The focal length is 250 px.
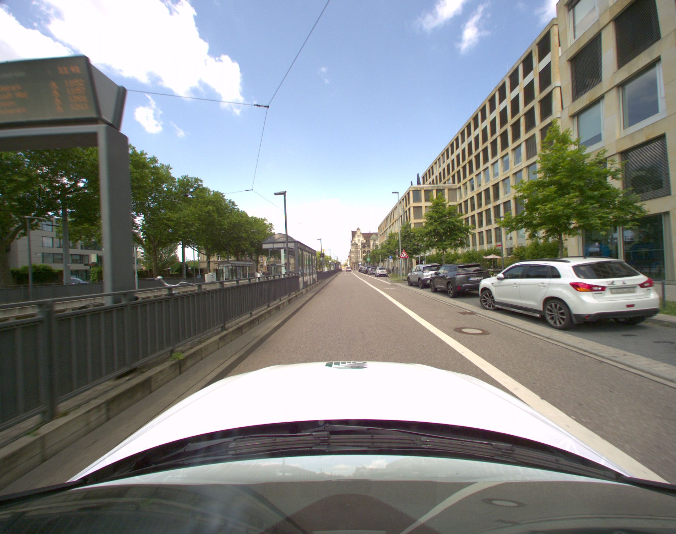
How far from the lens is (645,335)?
496 centimetres

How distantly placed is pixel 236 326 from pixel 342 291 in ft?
36.7

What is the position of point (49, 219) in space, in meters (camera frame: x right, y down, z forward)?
(-23.81, -3.65, 20.55)

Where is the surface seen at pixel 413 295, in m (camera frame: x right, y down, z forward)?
(3.80, 1.57, 13.58)

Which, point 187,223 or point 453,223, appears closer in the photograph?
point 453,223

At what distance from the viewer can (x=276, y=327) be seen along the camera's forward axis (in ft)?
20.9

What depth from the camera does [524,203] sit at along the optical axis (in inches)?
433

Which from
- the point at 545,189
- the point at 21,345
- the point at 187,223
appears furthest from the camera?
the point at 187,223

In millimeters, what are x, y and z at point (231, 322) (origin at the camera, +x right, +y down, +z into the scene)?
(-2424, 1240, 5525)

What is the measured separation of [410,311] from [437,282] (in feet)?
19.6

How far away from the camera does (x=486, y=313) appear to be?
8001 mm

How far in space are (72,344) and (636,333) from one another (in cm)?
878

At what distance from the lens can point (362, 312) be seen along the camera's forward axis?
870cm

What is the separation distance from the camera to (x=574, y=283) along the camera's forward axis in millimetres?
5523

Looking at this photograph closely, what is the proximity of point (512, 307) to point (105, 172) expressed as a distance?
9.08 metres

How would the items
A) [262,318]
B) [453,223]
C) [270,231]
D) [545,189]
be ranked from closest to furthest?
1. [262,318]
2. [545,189]
3. [453,223]
4. [270,231]

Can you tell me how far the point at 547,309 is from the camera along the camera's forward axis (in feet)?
20.0

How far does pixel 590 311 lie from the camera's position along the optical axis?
5219 mm

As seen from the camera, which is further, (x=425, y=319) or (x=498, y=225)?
(x=498, y=225)

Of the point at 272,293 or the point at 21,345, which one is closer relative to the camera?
the point at 21,345

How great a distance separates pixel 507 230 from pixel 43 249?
9016 cm

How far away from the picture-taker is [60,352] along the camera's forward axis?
2132mm

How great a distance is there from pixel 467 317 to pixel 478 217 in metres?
49.0
